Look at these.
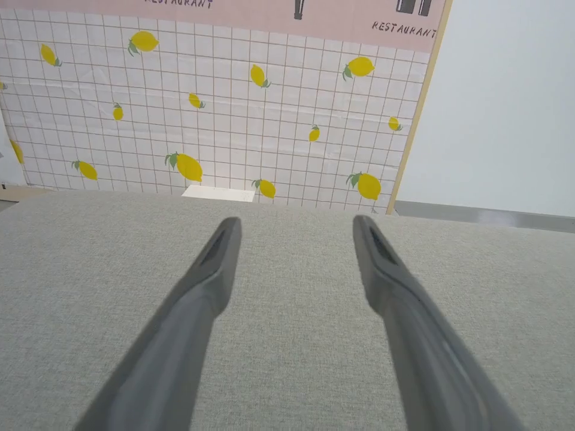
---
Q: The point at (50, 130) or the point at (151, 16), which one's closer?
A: The point at (151, 16)
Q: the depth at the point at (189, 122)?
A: 89.0 centimetres
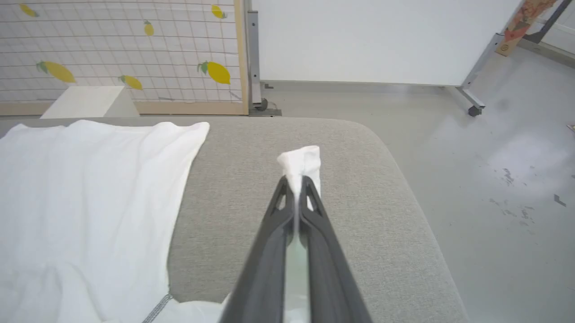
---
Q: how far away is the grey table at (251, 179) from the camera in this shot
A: 34.2 centimetres
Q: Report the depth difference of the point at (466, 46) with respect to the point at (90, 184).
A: 72.3 centimetres
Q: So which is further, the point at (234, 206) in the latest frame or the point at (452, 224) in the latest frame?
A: The point at (452, 224) in the latest frame
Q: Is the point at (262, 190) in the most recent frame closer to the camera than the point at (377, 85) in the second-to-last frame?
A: Yes
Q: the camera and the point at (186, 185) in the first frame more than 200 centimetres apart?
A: No
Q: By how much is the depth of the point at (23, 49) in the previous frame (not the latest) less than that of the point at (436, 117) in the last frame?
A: 36.7 centimetres
